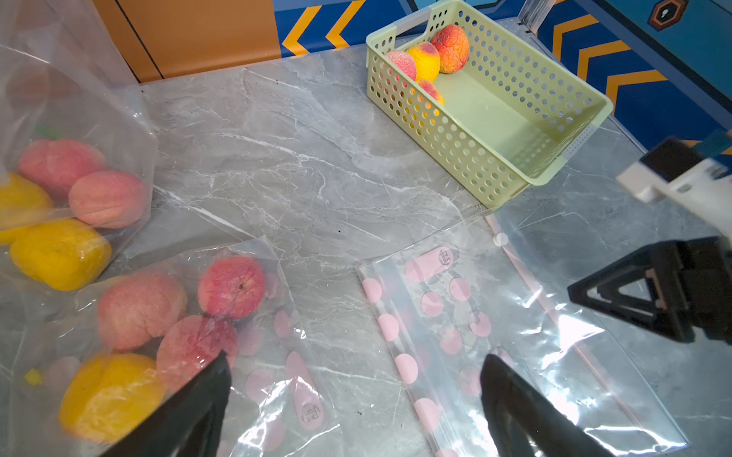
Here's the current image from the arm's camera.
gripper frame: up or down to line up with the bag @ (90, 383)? In the gripper's frame, pointing straight at the bag @ (90, 383) requires the gripper to move down.
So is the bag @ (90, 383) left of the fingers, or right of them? The lateral correction needed for the bag @ (90, 383) is to the left.
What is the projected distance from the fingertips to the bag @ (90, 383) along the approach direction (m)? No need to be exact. In the gripper's forward direction, the gap from the tips to the bag @ (90, 383) measures 0.06 meters.
